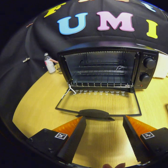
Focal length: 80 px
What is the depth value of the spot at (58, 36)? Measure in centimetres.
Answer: around 60.7 cm
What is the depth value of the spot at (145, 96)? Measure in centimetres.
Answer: around 20.9 cm
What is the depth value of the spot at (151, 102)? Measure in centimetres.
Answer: around 18.1 cm
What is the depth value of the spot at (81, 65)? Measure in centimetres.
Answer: around 39.3 cm
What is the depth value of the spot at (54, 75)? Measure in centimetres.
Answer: around 53.3 cm
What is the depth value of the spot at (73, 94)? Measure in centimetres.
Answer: around 30.7 cm
